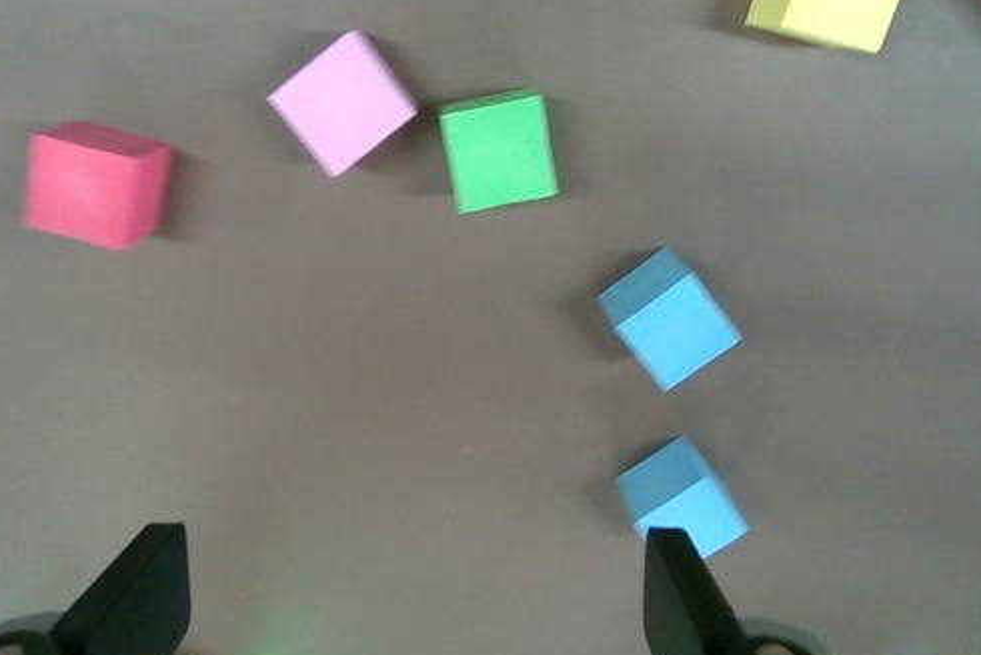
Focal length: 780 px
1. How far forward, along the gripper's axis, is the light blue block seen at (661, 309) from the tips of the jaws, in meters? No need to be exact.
0.34 m
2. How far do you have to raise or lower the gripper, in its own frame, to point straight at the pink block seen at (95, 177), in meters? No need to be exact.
up: 0.10 m
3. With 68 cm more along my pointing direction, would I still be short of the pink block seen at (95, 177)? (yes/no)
no
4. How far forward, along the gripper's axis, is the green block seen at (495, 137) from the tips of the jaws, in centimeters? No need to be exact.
31 cm
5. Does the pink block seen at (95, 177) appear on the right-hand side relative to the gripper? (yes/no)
no
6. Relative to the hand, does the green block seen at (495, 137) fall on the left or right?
right
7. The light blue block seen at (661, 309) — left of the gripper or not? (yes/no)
no
